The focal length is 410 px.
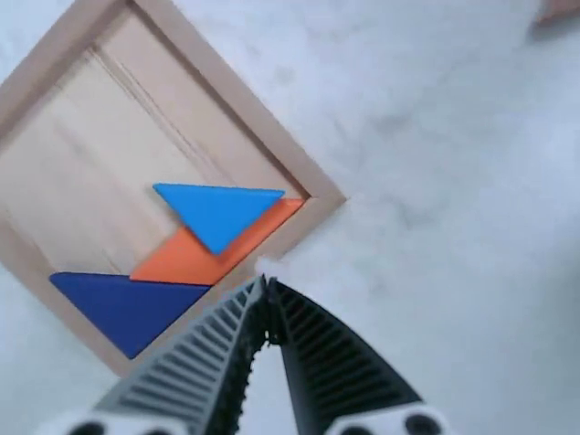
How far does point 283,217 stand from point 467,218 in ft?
0.215

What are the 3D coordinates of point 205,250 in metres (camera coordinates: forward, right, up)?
(0.150, -0.031, -0.012)

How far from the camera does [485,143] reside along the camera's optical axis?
0.145 metres

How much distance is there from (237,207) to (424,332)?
0.086 meters

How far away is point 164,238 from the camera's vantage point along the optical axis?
0.516ft

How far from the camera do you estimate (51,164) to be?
0.154 metres

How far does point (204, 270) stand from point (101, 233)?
0.043m

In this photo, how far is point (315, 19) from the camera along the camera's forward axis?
0.138m

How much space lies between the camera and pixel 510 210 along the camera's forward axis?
14.9 cm

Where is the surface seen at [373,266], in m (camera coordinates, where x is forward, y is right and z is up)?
(0.156, 0.031, -0.018)

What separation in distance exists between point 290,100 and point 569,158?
9.8 centimetres

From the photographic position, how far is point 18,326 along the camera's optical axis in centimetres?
17.4

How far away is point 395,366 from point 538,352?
5.4 cm

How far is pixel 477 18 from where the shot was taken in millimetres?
134

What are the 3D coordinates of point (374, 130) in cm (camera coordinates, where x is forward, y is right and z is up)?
(14.5, 2.9, 3.0)

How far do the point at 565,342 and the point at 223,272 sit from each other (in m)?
0.132

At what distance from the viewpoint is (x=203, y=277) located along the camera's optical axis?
0.153 m

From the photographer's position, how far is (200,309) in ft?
0.511
